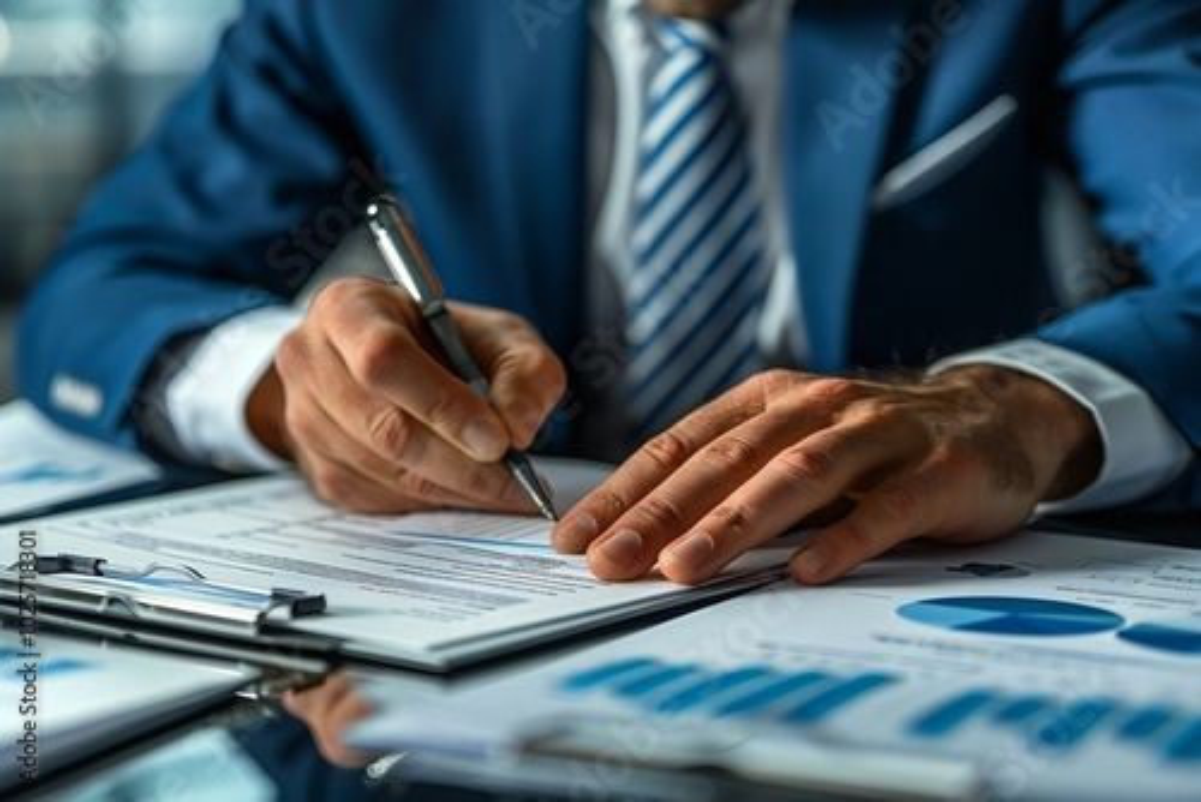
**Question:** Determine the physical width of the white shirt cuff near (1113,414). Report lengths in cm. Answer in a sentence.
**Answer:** The width of the white shirt cuff near (1113,414) is 6.4 cm.

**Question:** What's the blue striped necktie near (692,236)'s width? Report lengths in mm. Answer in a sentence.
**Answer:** To grasp the blue striped necktie near (692,236), the gripper must open about 64 mm.

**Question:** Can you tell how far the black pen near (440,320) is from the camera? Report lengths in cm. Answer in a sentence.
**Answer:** Relative to the camera, the black pen near (440,320) sits at a depth of 100.8 cm.

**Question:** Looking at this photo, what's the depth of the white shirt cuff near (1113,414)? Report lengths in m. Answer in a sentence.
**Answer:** In camera coordinates, the white shirt cuff near (1113,414) has a depth of 1.002 m.

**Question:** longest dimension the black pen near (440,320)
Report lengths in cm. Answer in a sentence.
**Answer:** Measured along its longest side, the black pen near (440,320) is about 14.2 cm.

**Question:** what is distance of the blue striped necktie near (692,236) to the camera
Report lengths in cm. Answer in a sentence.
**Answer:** From the lens, the blue striped necktie near (692,236) is about 128.0 cm away.

